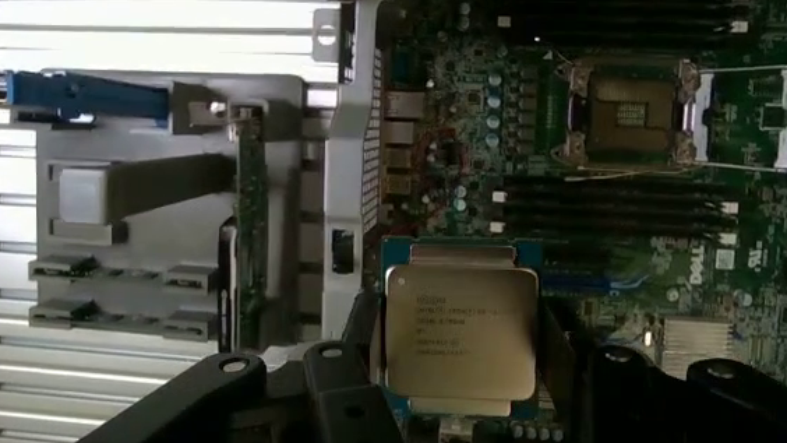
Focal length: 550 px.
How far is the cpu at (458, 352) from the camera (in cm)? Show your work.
Real size ≈ 4.2 cm
Edges: (458, 414), (460, 244)
Size in the image = √((460 − 458)² + (414 − 244)²) = 170 px
Depth = focal length × real size / size in the image = 550 × 4.2 / 170 = 13.6 cm
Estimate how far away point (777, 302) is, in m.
0.366
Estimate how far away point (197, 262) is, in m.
0.421
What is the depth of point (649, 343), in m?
0.375
